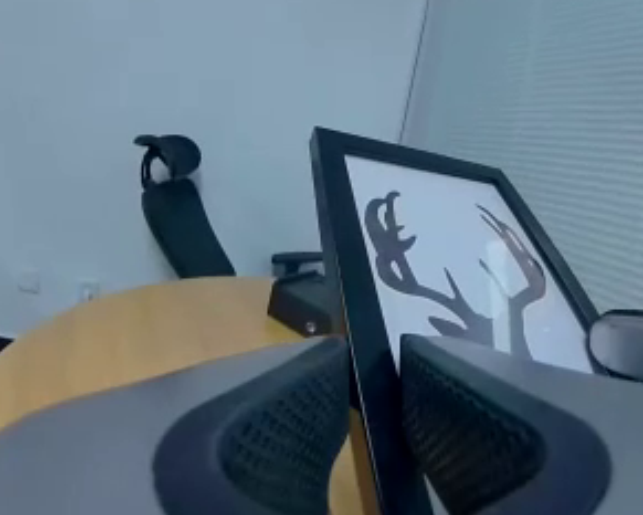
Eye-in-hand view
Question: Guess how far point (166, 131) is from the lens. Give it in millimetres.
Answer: 1423 mm.

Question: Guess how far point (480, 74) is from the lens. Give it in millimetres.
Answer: 1012 mm.

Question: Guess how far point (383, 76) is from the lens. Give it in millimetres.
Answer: 1664 mm.

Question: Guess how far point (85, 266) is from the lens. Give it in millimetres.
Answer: 1500 mm.

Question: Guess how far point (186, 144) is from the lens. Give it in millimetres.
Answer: 1377 mm.

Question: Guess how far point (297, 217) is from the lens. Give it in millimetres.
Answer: 1795 mm.

